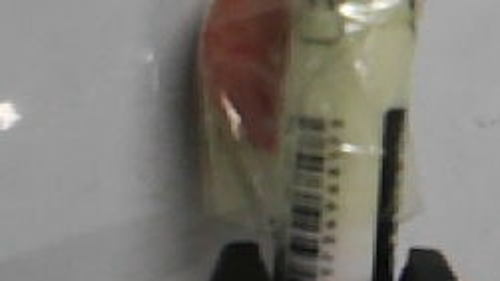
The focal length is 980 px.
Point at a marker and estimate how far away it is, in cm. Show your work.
Pixel: (345, 100)
Edges: (287, 72), (408, 81)
Apparent size = √((408 - 287)² + (81 - 72)²) = 121 px
Actual size ≈ 1.3 cm
Depth = focal length × actual size / apparent size = 980 × 1.3 / 121 = 10.5 cm
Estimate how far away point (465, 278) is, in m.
0.154
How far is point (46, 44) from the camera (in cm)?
12.8
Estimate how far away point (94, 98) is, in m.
0.130
